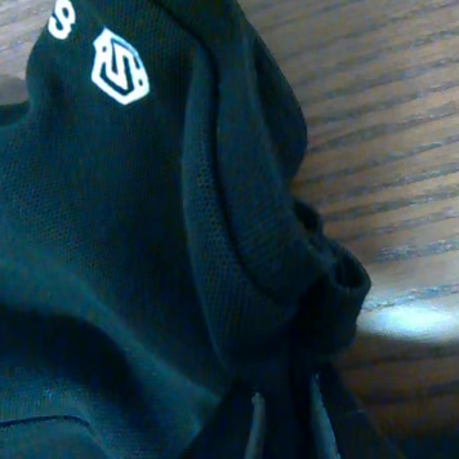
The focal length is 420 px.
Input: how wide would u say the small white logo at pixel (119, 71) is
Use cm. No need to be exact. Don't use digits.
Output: two centimetres
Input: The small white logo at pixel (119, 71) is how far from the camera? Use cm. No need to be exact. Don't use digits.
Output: ten centimetres
